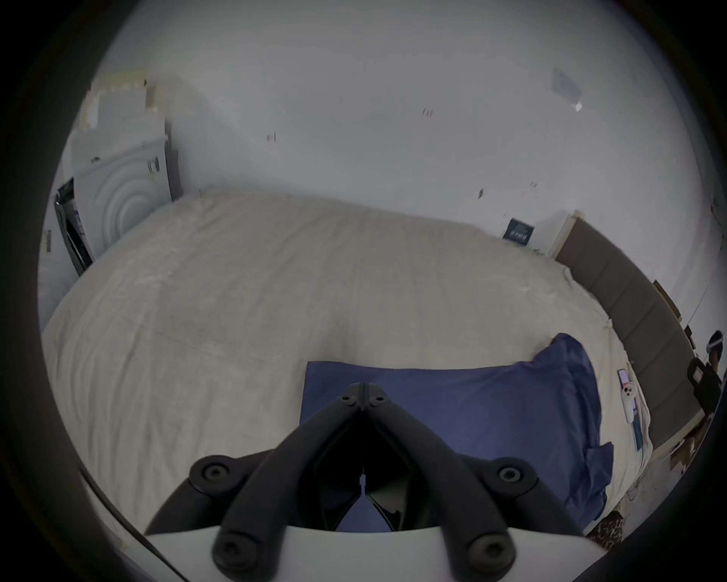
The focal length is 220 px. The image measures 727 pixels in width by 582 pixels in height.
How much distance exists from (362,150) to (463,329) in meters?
0.795

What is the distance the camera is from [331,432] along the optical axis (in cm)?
6.7

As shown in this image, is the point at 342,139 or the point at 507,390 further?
the point at 342,139

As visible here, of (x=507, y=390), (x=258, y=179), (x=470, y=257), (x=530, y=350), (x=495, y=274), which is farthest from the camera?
(x=258, y=179)

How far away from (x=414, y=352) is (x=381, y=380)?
8.1cm

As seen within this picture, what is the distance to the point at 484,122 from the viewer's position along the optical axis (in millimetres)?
629

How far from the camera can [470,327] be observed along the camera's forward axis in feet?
1.339

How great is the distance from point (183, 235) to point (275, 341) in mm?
515

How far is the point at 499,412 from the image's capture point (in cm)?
27.1

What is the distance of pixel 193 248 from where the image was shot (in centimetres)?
44.8

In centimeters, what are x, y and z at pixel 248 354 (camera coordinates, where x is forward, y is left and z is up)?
(28.5, 17.5, -9.6)

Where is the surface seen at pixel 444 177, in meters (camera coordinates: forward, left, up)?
(0.822, -0.355, 0.504)

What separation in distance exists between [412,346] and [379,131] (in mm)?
833

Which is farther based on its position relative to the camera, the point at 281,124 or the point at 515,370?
the point at 281,124

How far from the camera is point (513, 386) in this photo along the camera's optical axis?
30.9 centimetres

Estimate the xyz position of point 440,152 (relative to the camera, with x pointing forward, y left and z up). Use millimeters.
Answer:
(750, -326, 591)

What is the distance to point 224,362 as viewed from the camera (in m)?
0.266

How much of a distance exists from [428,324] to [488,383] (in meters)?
0.160

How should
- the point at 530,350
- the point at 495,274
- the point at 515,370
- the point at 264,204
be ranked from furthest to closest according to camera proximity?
the point at 264,204
the point at 495,274
the point at 530,350
the point at 515,370

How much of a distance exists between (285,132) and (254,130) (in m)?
0.163

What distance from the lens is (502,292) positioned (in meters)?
0.534

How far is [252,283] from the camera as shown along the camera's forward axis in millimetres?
395

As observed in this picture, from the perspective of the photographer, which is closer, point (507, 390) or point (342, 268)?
point (507, 390)
